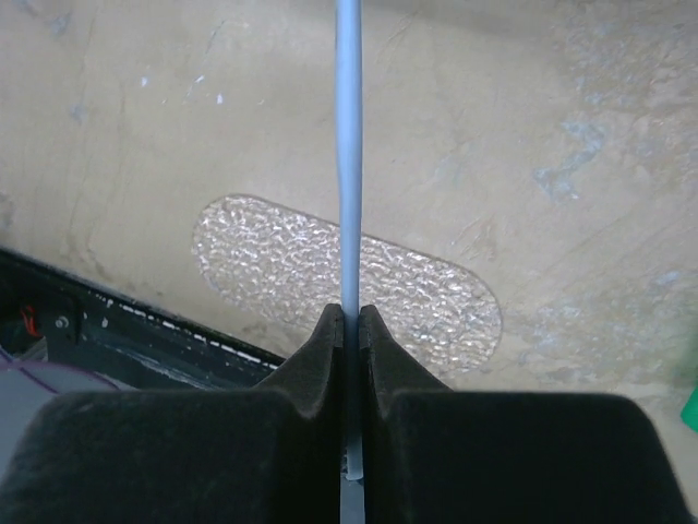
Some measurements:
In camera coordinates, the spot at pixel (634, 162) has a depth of 29.3 centimeters.
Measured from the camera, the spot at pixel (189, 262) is 42.5 centimeters away.
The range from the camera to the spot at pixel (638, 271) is 32.1 centimeters.
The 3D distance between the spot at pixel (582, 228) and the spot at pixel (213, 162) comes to 30.7 centimeters.
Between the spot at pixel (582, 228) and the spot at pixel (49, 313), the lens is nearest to the spot at pixel (582, 228).
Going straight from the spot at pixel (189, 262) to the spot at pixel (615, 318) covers 38.6 centimeters.
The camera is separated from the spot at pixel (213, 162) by 37.4 centimeters.
